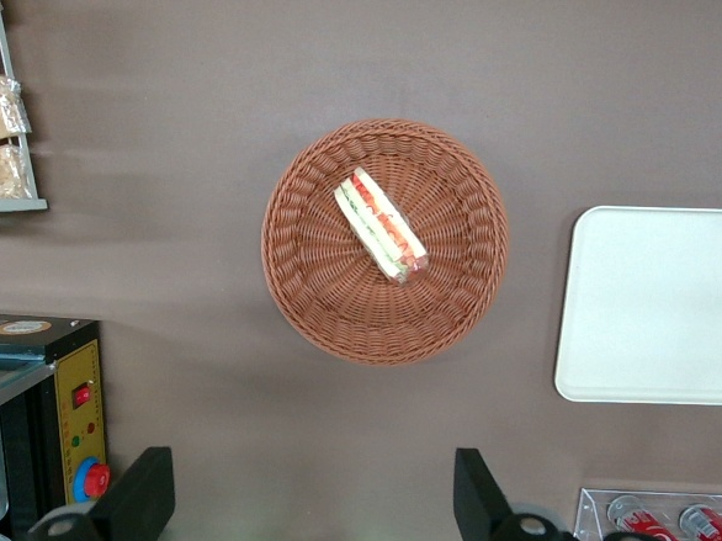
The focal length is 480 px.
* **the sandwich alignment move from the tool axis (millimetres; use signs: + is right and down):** +45, -72
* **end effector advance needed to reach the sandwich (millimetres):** 375
